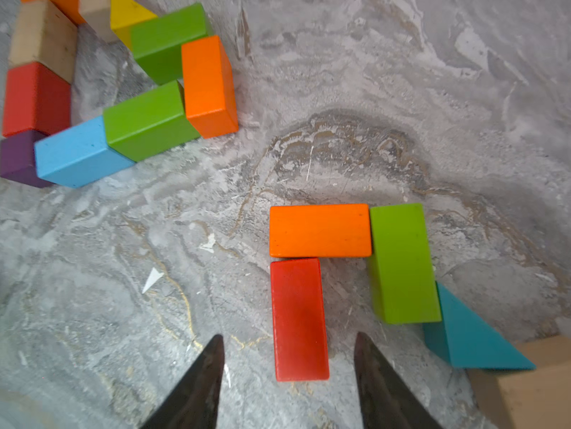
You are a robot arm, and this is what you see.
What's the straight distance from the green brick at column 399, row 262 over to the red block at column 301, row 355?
2.8 inches
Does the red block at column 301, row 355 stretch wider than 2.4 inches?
no
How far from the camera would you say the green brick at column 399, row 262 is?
5.3 inches
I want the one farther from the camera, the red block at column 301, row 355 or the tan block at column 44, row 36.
the tan block
